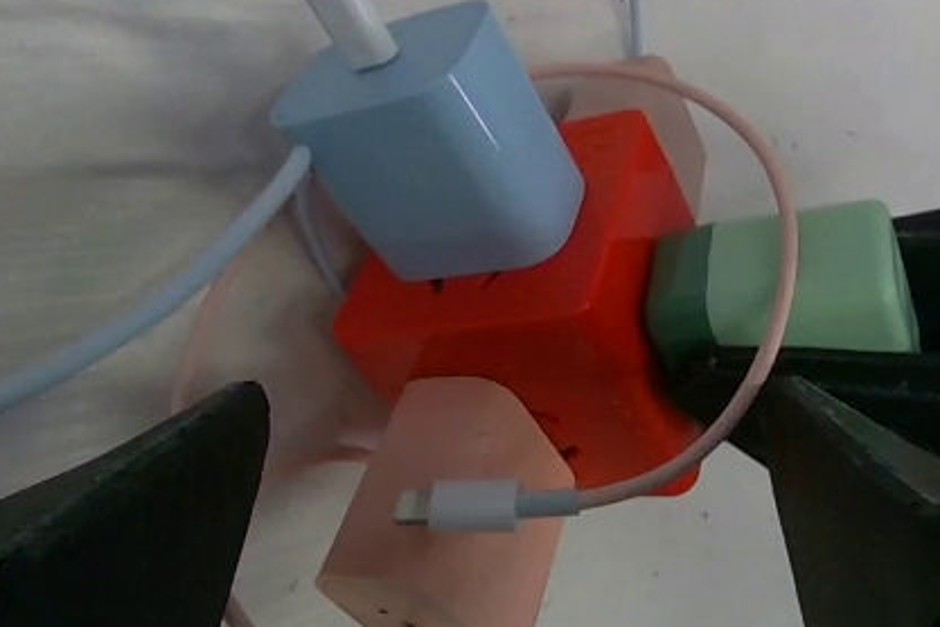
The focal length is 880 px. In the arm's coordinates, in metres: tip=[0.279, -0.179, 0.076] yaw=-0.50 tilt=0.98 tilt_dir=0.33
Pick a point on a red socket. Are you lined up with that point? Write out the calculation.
Red socket: pixel (483, 337)
Spot straight below the gripper: (436, 360)
Error right in the image ≈ 0.003 m
Error up in the image ≈ 0.007 m
Image right, in the arm's axes = (cos(yaw), sin(yaw)) = (cos(-0.50), sin(-0.50)) = (0.878, -0.479)
Image up, in the arm's axes = (-sin(yaw), cos(yaw)) = (0.479, 0.878)
Move = error right × image right + error up × image up = 0.003 × (0.878, -0.479) + 0.007 × (0.479, 0.878) = (0.006, 0.005) m
New position = tip + move = (0.279, -0.179) + (0.006, 0.005) = (0.285, -0.174) m
Length of the move = √(0.006² + 0.005²) = 0.008 m
Lined up (within 0.02 m)? 0.008 < 0.02, so yes
